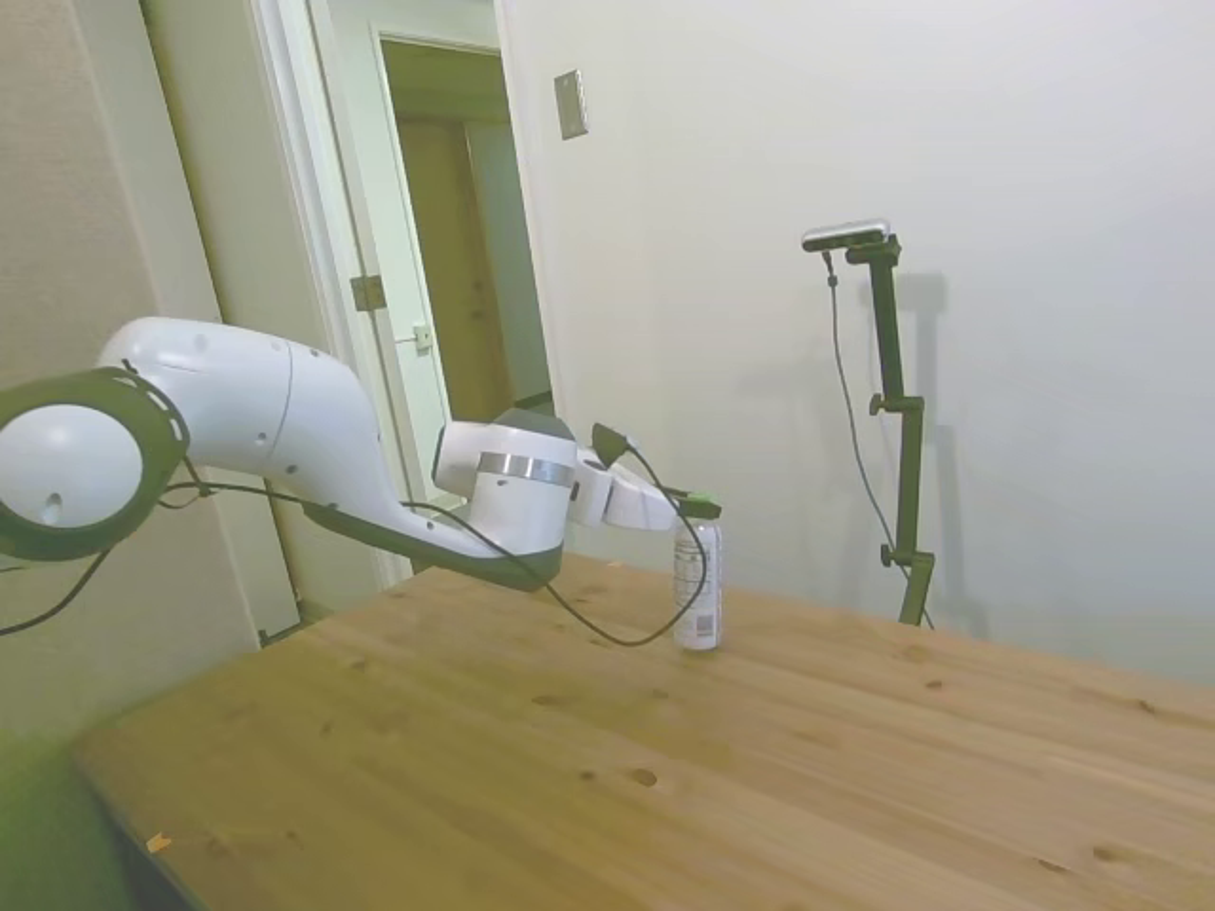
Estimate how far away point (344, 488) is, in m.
0.58
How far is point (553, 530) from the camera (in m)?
0.72
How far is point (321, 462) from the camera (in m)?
0.56
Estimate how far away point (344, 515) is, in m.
0.59
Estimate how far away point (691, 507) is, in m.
0.90
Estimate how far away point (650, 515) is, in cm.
80.1
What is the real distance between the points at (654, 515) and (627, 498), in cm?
3.5
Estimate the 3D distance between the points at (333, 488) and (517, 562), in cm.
19.2
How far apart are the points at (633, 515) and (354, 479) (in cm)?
31.6
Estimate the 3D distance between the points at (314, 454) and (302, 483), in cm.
3.5
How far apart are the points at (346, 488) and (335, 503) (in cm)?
1.8
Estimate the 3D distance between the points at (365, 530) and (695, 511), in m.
0.43
